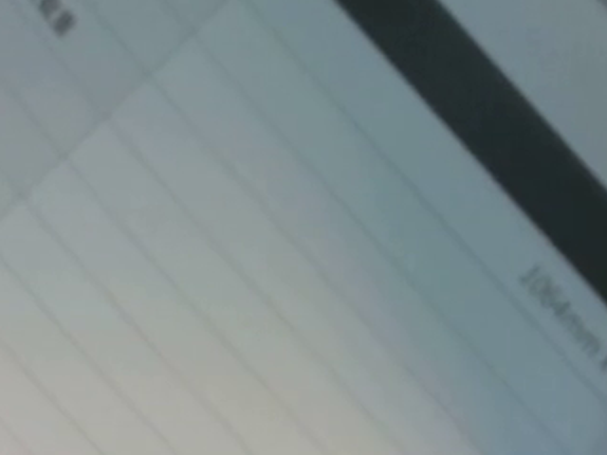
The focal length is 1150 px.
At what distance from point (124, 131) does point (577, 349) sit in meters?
0.05

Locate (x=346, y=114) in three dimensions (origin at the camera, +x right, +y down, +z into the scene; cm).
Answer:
(0.4, -1.2, 12.3)

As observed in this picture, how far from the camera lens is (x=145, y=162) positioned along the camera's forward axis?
0.413 feet

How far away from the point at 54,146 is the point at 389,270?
1.57 inches

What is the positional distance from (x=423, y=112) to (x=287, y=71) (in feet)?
0.05

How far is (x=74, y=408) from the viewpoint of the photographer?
126 mm

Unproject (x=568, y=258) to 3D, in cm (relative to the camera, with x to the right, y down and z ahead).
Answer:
(2.6, 0.3, 11.9)

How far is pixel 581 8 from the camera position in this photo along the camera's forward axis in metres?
0.12

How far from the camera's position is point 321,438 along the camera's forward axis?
12.2 centimetres

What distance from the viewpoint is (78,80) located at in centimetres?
12.8

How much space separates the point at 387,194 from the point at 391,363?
1.8 centimetres

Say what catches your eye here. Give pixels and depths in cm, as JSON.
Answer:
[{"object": "printed page", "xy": [169, 289], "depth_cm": 12.5}]

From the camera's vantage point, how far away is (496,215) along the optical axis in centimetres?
12.0

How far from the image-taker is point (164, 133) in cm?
12.6

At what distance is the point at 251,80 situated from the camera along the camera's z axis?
0.12 m
